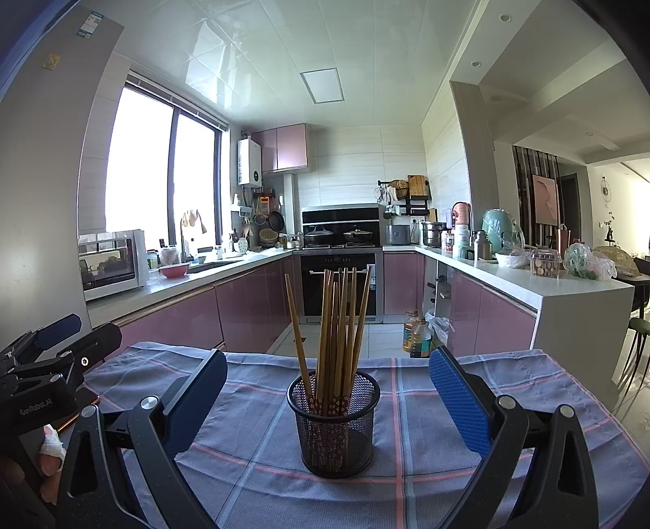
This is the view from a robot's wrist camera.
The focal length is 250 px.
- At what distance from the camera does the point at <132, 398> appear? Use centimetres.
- 29.5 cm
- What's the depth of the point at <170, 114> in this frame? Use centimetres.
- 141.5 cm
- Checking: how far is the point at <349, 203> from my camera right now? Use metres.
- 2.893 m
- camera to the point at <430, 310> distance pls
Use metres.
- 1.934 m
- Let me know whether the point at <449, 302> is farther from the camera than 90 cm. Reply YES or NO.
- YES
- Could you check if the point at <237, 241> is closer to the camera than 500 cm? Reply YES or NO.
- YES
